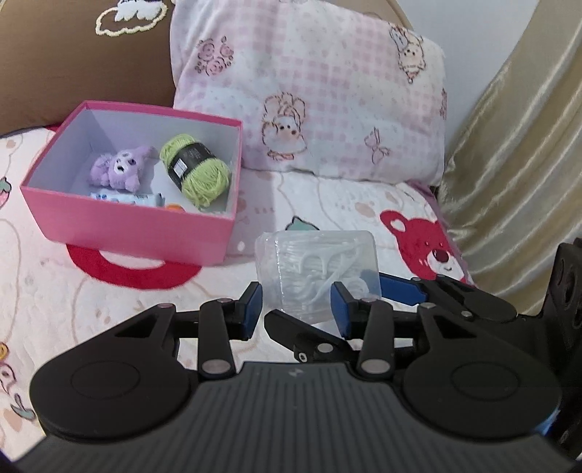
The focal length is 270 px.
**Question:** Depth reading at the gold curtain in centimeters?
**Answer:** approximately 69.6 cm

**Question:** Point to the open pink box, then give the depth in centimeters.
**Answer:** (127, 226), 27.3 cm

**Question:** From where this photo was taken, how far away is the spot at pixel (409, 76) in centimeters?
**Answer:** approximately 51.5 cm

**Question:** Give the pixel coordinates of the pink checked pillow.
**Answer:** (309, 91)

